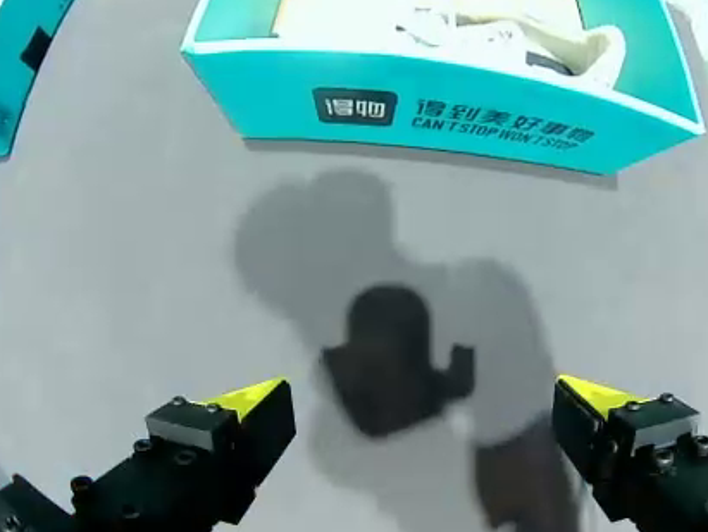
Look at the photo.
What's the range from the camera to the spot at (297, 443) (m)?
0.298 m
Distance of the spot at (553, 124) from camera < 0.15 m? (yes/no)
no
